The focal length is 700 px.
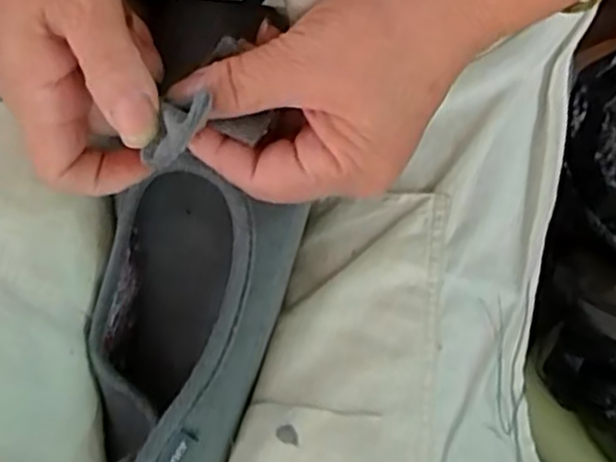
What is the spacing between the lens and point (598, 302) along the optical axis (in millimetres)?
499

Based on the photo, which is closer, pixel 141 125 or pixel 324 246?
pixel 141 125

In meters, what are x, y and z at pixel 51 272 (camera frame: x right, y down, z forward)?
(-0.113, 0.017, 0.300)

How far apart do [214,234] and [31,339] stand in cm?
9.2

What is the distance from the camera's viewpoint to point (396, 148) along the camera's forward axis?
253 millimetres

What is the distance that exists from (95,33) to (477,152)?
0.193m

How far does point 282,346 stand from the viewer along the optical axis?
0.325 m

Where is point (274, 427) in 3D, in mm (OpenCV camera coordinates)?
(-16, 81, 315)

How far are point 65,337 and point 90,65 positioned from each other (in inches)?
4.88

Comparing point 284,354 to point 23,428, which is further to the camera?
point 284,354

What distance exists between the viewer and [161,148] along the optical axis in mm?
260

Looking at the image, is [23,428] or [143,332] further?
[143,332]

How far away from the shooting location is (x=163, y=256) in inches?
13.52

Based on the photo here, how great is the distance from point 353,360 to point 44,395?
13.3 cm

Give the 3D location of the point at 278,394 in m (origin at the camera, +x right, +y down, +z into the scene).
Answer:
(-0.015, 0.069, 0.321)

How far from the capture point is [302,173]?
0.257 meters

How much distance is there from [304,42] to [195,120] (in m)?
0.049

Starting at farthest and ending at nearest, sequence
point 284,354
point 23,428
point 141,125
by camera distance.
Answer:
1. point 284,354
2. point 23,428
3. point 141,125

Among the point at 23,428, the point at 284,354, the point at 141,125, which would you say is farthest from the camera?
the point at 284,354

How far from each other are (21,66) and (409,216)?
18.5 centimetres

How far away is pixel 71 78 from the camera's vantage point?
0.261 m

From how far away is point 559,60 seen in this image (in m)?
0.379

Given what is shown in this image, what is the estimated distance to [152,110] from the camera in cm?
25.8
